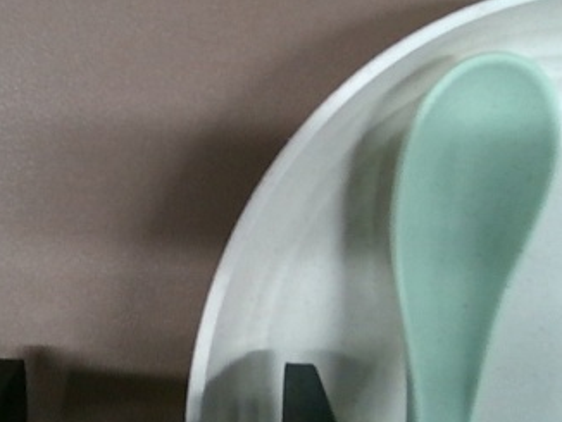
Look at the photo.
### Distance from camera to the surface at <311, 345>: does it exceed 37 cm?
No

